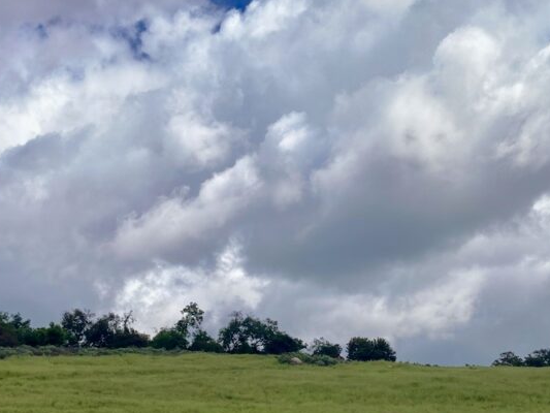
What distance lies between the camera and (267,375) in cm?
4350

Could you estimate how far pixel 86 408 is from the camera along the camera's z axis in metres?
26.7

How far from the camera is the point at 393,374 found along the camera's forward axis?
4492cm

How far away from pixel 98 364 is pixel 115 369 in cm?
315

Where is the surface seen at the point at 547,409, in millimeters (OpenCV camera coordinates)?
(12306, 9170, 29362)

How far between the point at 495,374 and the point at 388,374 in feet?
23.9

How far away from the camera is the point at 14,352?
192 feet

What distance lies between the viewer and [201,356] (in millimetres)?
60848

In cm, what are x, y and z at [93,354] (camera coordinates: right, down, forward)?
(-1688, 1390, 6248)

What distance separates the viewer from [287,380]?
39.7m

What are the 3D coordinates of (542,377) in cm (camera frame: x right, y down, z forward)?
(1756, 1125, 4295)

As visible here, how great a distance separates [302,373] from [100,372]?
13.4 meters

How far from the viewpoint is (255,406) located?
28.6 m

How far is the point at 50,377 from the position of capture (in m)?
38.4

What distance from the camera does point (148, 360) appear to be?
54.6 metres
